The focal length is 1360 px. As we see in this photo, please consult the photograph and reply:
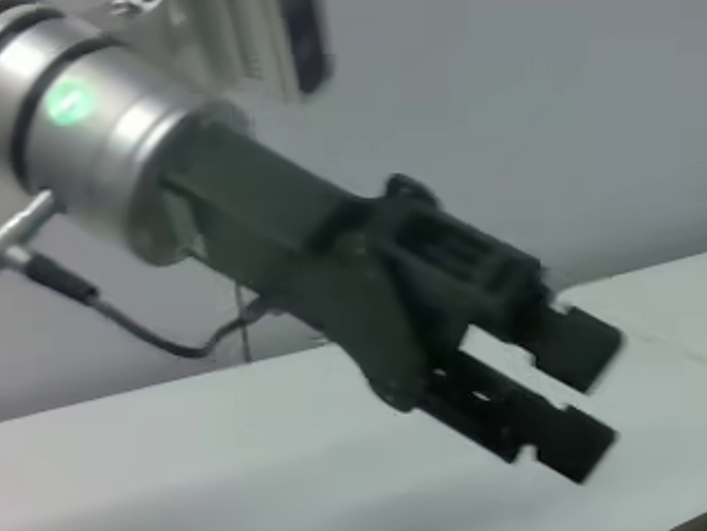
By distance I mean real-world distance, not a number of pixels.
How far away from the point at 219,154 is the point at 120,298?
41.2 centimetres

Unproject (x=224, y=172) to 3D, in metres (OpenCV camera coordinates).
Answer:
(-0.043, -0.031, 0.467)

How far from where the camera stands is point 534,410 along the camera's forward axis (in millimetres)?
492

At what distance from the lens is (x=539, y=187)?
0.951 m

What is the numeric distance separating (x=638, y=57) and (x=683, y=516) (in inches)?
18.52

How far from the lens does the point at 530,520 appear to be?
58.5cm

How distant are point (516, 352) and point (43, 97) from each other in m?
0.411

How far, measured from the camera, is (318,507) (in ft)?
2.081

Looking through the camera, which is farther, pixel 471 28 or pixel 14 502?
pixel 471 28

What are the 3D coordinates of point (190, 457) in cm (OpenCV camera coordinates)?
(-8.5, 10.1, 72.1)

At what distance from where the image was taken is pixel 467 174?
0.929 m

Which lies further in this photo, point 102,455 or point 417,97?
point 417,97

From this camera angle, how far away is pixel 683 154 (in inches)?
38.89

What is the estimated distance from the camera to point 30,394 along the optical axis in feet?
2.815

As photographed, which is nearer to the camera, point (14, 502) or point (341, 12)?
point (14, 502)

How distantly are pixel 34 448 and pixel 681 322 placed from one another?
386mm

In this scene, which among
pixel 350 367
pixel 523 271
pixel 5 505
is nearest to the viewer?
pixel 523 271

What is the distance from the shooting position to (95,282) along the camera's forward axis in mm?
860

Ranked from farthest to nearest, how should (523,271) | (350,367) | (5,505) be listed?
(350,367) > (5,505) > (523,271)

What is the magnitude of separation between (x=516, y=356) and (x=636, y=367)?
79 mm

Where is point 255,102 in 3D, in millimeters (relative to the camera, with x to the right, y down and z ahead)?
(-61, -102, 869)

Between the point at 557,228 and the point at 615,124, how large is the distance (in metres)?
0.085

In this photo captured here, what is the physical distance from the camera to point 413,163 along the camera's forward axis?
0.913 m
